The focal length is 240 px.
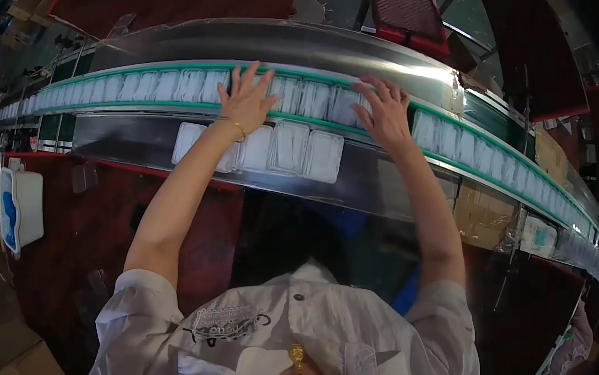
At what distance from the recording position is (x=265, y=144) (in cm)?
40.0

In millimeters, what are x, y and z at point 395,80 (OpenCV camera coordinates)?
(213, -232, 445)

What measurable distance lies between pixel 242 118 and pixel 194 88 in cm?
19.4

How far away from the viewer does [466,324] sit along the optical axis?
0.594 ft

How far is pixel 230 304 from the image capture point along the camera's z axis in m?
0.237

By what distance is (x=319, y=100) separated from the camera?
1.402 feet

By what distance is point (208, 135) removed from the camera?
318mm

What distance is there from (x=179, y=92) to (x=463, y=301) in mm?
611

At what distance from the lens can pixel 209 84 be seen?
1.401ft

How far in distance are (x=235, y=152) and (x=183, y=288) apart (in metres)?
0.369

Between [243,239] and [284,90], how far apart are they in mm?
925

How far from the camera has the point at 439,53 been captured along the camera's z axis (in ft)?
2.090

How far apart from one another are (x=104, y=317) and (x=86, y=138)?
22.79 inches

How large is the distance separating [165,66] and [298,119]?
0.337 m

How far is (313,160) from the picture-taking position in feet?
1.322

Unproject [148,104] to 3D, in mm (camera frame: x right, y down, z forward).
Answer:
(-334, -200, 433)

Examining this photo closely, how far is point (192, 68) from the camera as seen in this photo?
42.4 cm

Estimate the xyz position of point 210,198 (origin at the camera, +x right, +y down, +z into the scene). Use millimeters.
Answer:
(-198, 23, 501)
